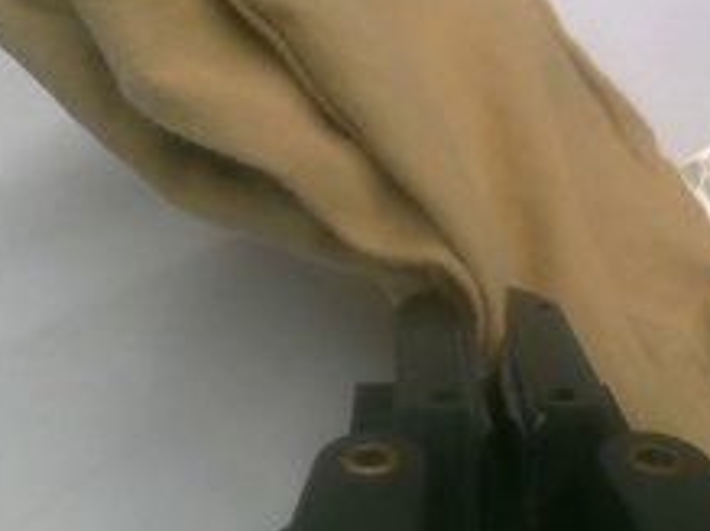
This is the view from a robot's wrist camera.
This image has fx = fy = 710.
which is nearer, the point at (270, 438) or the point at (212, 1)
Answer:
the point at (212, 1)
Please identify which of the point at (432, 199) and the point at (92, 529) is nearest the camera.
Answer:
The nearer one is the point at (432, 199).
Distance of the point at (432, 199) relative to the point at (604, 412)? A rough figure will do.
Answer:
Roughly 3cm.
